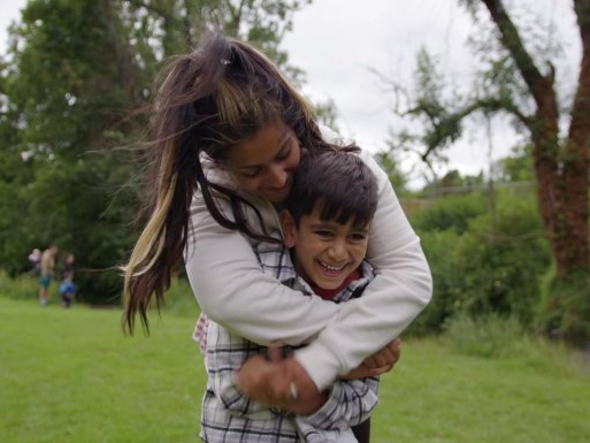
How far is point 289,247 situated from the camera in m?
2.06

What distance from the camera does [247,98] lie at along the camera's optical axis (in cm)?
190

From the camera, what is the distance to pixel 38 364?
342 inches

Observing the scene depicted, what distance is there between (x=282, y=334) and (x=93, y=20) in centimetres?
2909

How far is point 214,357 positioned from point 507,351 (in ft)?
34.1

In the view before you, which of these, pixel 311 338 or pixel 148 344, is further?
pixel 148 344

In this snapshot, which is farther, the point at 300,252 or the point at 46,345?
the point at 46,345

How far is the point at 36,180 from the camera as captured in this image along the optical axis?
30583mm

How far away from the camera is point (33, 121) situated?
3043cm

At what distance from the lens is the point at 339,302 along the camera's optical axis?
2.00 m

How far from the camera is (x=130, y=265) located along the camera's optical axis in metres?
2.04

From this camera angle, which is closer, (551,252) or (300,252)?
(300,252)

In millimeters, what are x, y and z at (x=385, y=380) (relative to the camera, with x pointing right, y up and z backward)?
(1051, -1836, -8357)

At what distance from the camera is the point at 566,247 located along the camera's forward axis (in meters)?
14.8

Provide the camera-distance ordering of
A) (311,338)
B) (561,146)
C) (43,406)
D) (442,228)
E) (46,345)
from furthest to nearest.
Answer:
(442,228) → (561,146) → (46,345) → (43,406) → (311,338)

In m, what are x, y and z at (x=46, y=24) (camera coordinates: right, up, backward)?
(-9.87, 7.81, -28.84)

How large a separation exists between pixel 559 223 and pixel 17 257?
86.4 ft

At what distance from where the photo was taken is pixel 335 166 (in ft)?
6.60

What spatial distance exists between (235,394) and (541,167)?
1430 cm

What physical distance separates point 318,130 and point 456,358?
970cm

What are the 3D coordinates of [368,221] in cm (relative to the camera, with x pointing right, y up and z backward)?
(20, 0, -200)

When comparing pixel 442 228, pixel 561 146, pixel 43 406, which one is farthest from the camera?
pixel 442 228

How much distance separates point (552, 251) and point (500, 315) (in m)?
1.74
